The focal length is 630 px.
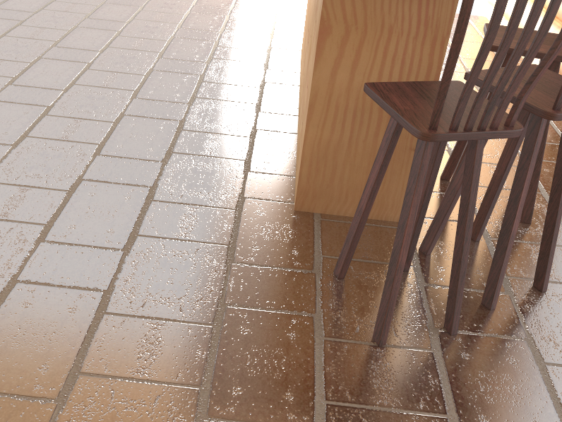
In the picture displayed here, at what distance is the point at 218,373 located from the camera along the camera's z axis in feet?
6.98

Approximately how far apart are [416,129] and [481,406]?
3.17 feet

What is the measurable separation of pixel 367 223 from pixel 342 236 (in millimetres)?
183

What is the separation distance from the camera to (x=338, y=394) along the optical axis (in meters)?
2.11

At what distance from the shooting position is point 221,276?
257 cm

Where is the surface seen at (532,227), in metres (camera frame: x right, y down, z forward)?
(1.25, 0.08, 3.17)

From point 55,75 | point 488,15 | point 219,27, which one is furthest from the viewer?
point 488,15

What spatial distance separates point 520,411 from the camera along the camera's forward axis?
7.02ft

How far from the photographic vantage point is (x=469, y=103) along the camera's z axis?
214cm

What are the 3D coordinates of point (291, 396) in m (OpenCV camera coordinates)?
(0.04, 0.61, 2.08)

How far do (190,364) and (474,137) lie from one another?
1192 millimetres

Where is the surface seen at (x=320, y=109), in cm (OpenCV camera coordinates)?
(17, -45, 278)

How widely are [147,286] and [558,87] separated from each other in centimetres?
174

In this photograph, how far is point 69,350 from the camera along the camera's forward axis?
214cm

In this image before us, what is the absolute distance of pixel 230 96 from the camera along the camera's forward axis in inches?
166

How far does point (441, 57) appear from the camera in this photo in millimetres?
2643

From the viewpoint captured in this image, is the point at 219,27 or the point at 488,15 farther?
the point at 488,15

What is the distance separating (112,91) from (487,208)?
2503 mm

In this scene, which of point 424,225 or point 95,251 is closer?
point 95,251

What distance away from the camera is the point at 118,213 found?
114 inches

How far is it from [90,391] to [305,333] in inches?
31.1

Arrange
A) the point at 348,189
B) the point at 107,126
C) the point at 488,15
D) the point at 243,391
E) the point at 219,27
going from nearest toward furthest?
the point at 243,391 → the point at 348,189 → the point at 107,126 → the point at 219,27 → the point at 488,15

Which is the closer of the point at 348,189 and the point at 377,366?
the point at 377,366
